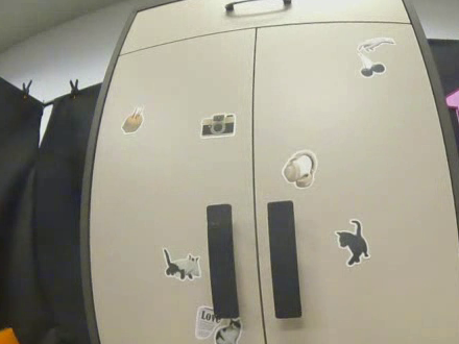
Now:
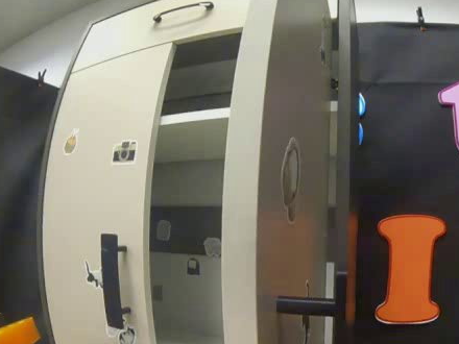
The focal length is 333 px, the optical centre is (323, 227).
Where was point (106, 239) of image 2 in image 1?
[215, 211]
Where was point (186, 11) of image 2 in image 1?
[262, 3]
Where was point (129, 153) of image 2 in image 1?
[226, 126]
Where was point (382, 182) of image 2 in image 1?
hidden
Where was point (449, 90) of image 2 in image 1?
[451, 96]
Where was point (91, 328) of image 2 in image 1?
[168, 331]
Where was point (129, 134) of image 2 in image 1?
[223, 108]
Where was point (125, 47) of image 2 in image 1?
[195, 30]
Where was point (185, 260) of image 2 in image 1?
hidden
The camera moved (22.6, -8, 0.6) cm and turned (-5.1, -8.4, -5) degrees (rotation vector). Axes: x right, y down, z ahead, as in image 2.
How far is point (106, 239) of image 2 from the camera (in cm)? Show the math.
Same point in image 1: (215, 211)
Lens distortion: too large to triangulate
Depth by eye: about 38.2 cm
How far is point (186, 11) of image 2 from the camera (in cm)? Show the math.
Same point in image 1: (262, 3)
Lens distortion: too large to triangulate
Depth by eye: about 42.0 cm
